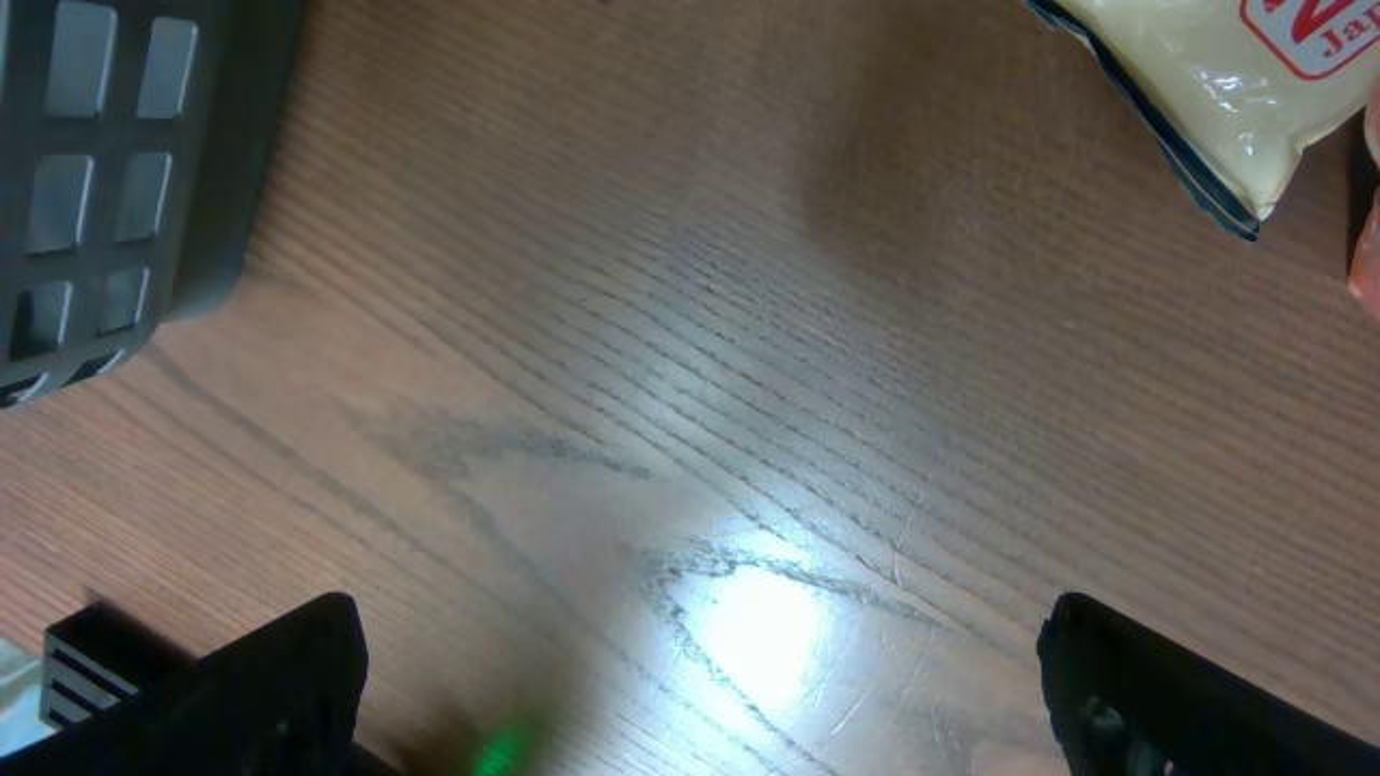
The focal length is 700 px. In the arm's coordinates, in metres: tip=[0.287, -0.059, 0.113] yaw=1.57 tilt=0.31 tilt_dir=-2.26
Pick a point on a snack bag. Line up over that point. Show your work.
Snack bag: pixel (1243, 74)
Spot straight below the gripper: (789, 399)
Error right in the image ≈ 0.086 m
Error up in the image ≈ 0.082 m
Image right, in the arm's axes = (cos(yaw), sin(yaw)) = (cos(1.57), sin(1.57)) = (0.001, 1.000)
Image up, in the arm's axes = (-sin(yaw), cos(yaw)) = (-1.000, 0.001)
Move = error right * image right + error up * image up = 0.086 * (0.001, 1.000) + 0.082 * (-1.000, 0.001) = (-0.082, 0.086) m
Target = tip + move = (0.287, -0.059) + (-0.082, 0.086) = (0.205, 0.027) m
Length of the move = sqrt((-0.082)^2 + 0.086^2) = 0.119 m
Lined up to begin with (within 0.02 m)? 0.119 >= 0.02, so no
